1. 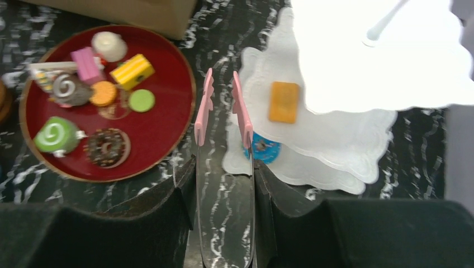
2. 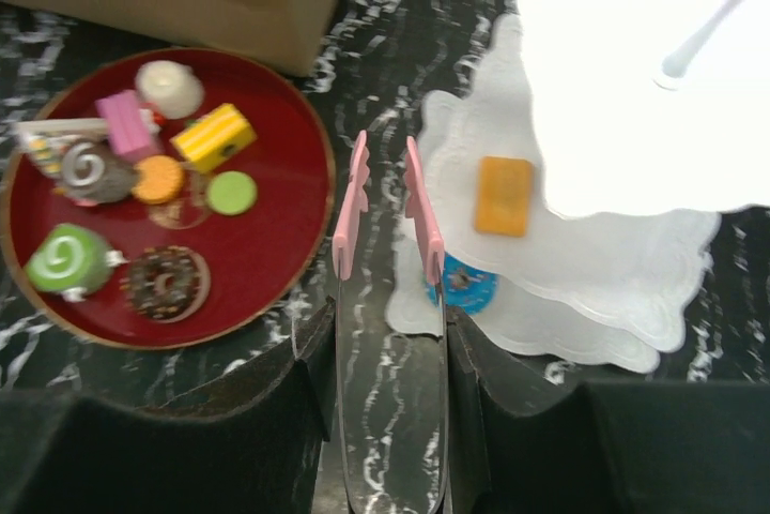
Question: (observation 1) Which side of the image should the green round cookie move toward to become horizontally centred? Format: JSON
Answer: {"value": "right"}

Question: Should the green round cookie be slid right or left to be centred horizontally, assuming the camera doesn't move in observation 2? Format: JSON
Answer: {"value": "right"}

